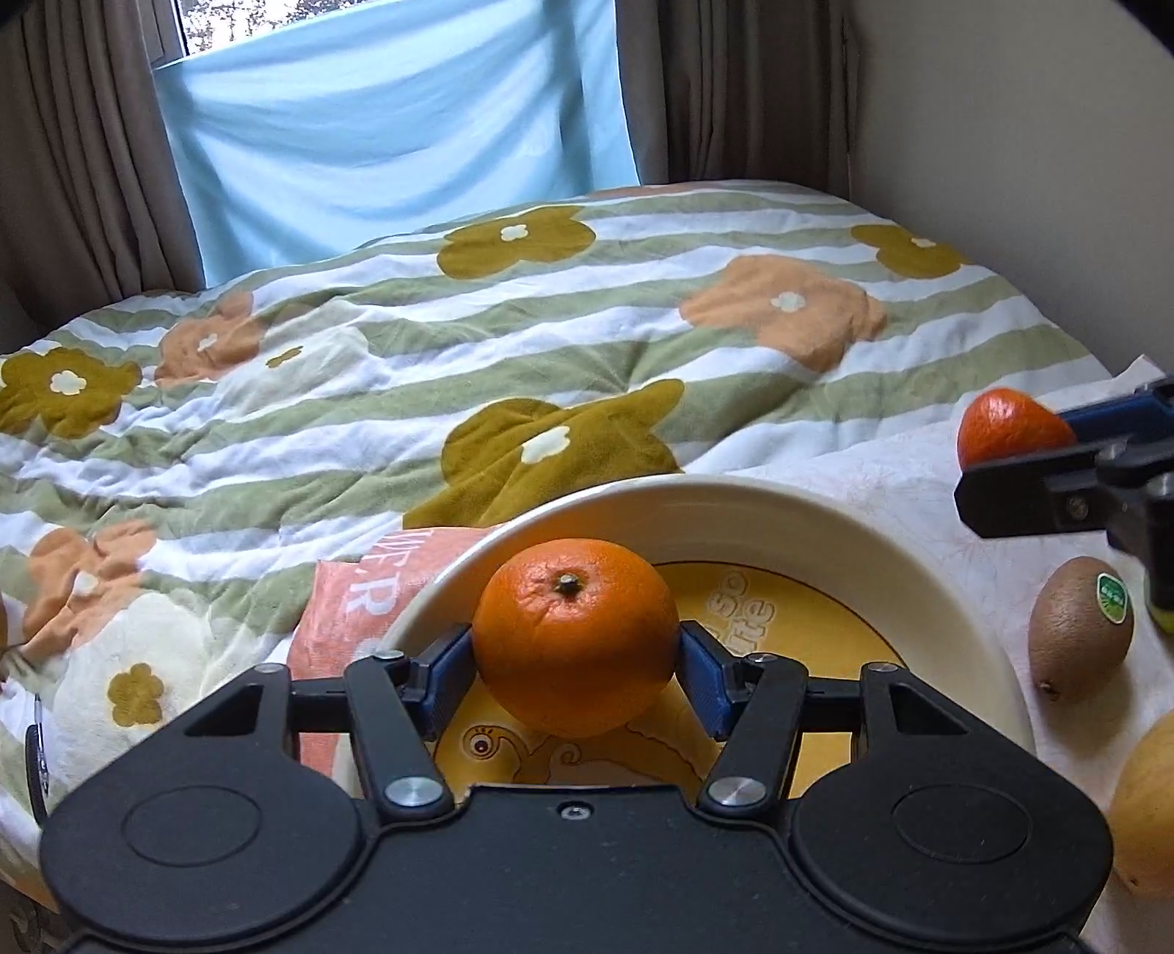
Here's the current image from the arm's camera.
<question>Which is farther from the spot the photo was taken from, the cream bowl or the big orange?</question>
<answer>the cream bowl</answer>
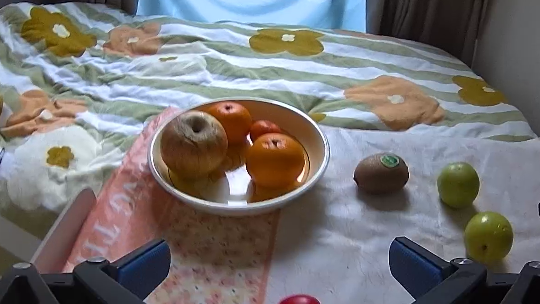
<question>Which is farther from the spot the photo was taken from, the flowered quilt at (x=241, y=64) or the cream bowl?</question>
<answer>the flowered quilt</answer>
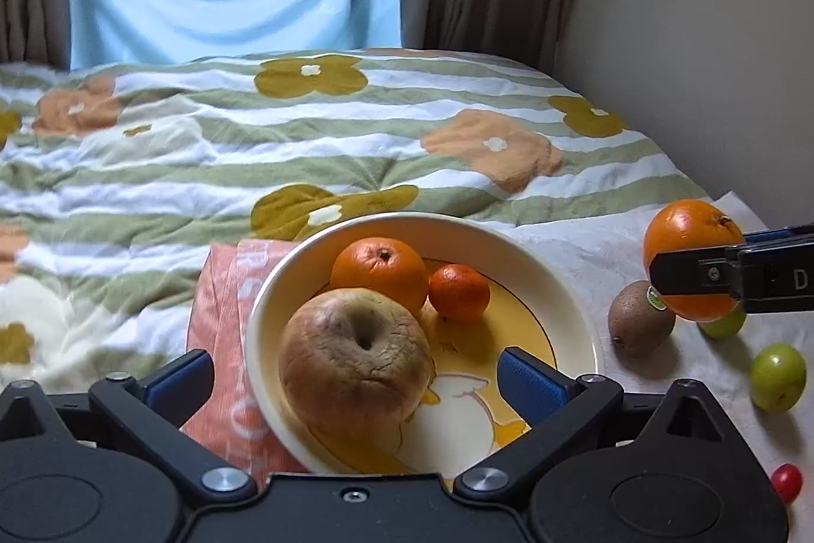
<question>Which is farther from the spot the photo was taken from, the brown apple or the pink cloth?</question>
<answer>the pink cloth</answer>
